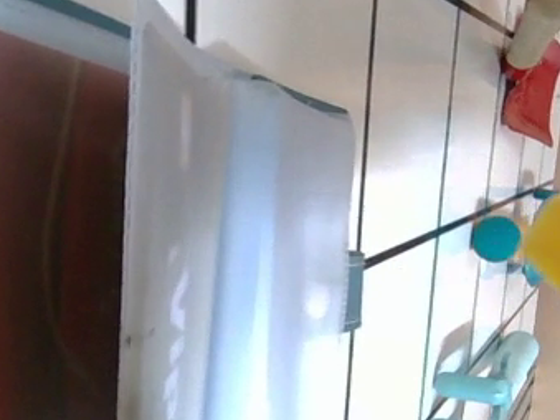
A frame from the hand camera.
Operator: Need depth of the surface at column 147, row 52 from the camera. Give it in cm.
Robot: That's 8.0 centimeters.
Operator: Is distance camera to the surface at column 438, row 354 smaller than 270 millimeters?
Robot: Nope.
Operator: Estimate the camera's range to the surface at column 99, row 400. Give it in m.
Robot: The surface at column 99, row 400 sits about 0.102 meters away.
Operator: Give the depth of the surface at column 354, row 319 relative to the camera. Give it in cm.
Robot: 19.2 centimeters from the camera.
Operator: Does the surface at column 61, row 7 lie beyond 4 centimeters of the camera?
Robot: Yep.
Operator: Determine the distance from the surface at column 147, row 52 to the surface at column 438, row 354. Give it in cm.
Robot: Roughly 29.9 centimeters in a straight line.
